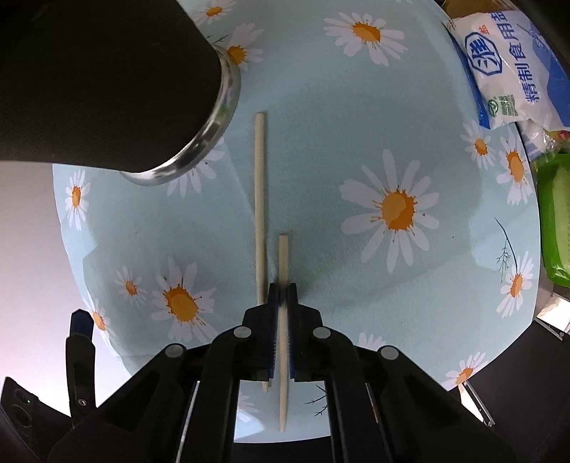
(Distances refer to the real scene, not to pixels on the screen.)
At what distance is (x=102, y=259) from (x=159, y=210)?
0.089m

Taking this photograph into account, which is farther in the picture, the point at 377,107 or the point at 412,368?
the point at 377,107

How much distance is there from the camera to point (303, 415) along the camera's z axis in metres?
0.145

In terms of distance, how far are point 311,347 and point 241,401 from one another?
0.448 ft

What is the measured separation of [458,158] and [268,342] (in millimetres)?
155

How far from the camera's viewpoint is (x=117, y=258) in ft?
0.469

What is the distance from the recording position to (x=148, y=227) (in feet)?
0.442

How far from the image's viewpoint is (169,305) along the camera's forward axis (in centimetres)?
14.2

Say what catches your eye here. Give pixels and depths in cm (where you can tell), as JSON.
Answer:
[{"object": "holder", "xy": [106, 82]}, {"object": "wooden chopstick", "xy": [284, 256], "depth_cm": 12.6}, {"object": "green packet", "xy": [555, 213]}, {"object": "salt bag", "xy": [513, 67]}]

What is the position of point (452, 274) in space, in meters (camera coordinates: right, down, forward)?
(0.116, 0.026, 0.115)

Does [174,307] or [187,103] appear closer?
[187,103]

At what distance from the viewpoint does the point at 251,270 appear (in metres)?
0.129

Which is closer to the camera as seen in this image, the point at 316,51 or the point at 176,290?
the point at 316,51

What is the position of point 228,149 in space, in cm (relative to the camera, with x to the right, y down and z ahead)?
(-3.2, -5.2, 12.1)

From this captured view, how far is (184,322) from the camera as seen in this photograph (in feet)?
0.466

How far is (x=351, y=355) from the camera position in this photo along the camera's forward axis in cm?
6.5

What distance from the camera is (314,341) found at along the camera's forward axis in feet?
0.244

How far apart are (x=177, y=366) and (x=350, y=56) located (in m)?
0.186
